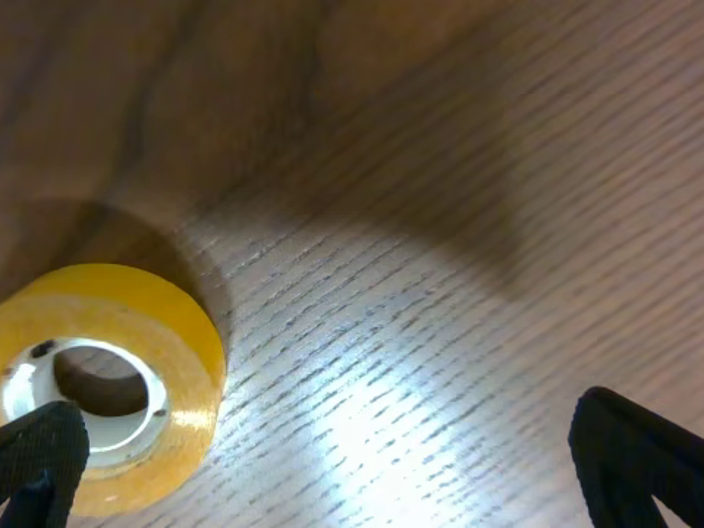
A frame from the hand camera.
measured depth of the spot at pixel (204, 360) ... 0.097m.
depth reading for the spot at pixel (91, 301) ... 0.088m.
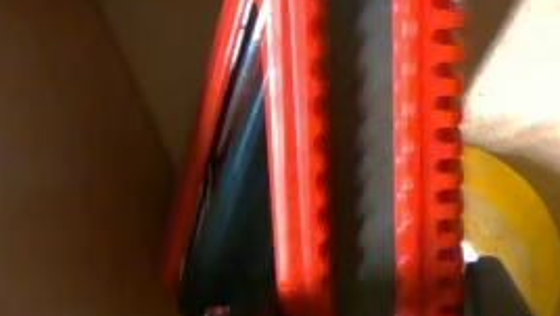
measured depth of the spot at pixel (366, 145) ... 0.073m.
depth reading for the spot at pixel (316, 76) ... 0.069m.
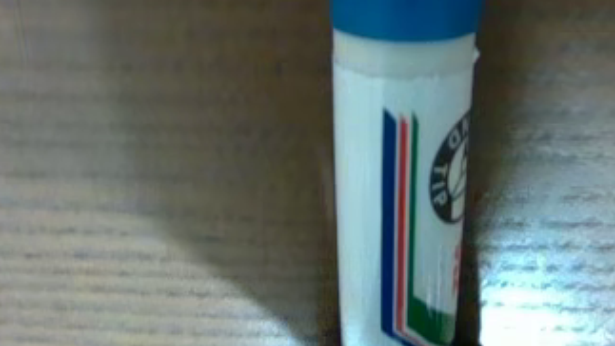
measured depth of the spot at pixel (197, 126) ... 0.079m.
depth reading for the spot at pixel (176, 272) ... 0.090m.
